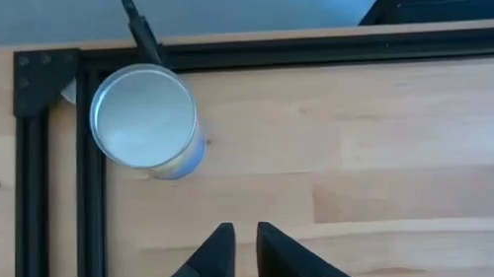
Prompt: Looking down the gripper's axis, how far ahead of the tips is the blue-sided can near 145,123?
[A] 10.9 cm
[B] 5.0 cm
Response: A

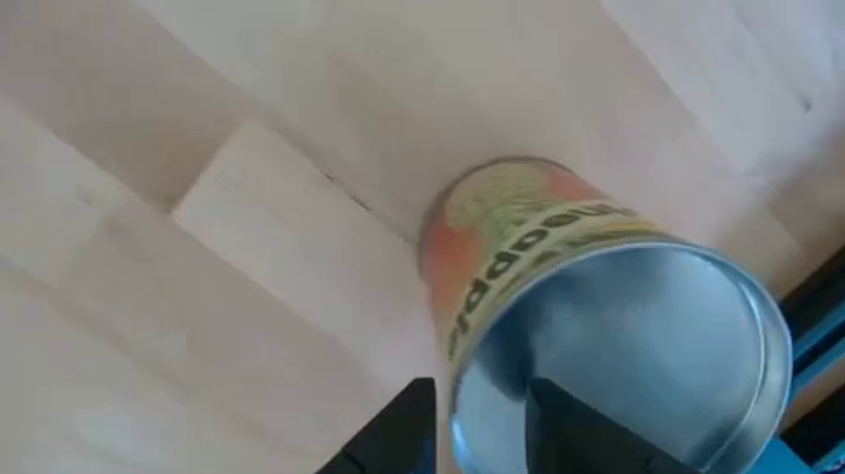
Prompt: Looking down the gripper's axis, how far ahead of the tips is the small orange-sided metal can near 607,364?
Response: 1.2 cm

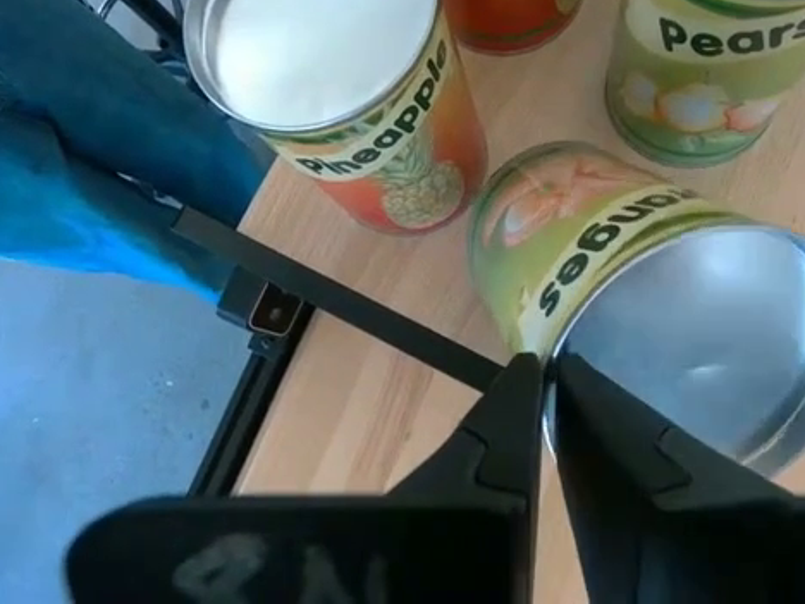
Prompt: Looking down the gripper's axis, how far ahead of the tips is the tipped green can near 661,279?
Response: 1.5 cm

